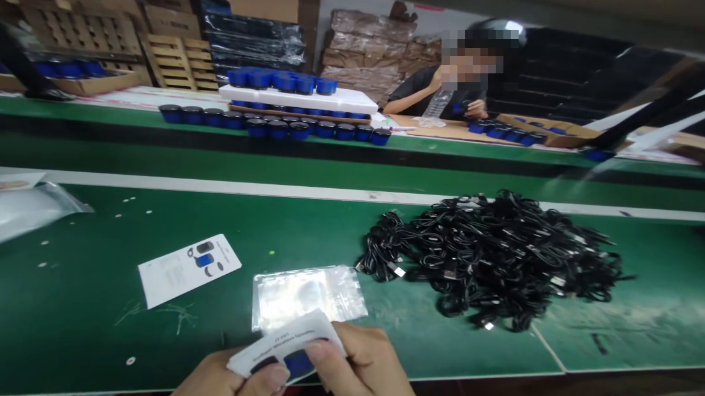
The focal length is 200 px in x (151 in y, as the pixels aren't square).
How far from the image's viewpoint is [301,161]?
2.369ft

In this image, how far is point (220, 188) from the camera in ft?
1.071

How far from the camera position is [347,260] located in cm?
31.1

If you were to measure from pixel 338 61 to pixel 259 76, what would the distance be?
8.379 ft

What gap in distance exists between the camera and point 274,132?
567mm

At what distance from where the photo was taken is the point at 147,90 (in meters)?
0.652

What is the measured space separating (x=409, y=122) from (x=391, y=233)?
797 millimetres

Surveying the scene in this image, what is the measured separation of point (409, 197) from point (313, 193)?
21.5 cm

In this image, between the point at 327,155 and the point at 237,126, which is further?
the point at 327,155

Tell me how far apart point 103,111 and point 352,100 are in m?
0.784

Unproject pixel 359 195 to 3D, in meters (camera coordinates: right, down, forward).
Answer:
(0.012, -0.007, 0.431)

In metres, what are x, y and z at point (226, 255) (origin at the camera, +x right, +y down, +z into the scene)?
(-0.178, 0.107, 0.267)

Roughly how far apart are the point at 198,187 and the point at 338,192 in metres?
0.259

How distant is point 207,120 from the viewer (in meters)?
0.551

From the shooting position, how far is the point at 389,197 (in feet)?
1.480

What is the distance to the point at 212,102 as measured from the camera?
0.651 meters

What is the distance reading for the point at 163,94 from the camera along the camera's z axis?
65.0 cm

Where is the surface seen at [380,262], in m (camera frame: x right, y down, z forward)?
(0.038, 0.125, 0.315)

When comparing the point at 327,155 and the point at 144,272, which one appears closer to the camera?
the point at 144,272

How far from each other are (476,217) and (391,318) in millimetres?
264
